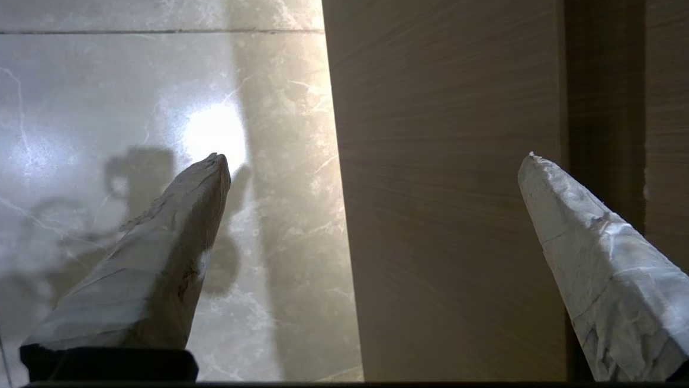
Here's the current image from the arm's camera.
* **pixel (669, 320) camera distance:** 6.5 cm.
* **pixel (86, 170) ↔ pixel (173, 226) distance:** 51.9 cm.
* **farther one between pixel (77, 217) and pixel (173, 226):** Pixel (77, 217).
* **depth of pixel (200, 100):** 55.1 cm.
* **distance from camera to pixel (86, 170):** 50.5 cm.
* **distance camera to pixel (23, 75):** 47.1 cm.
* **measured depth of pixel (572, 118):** 15.8 cm.
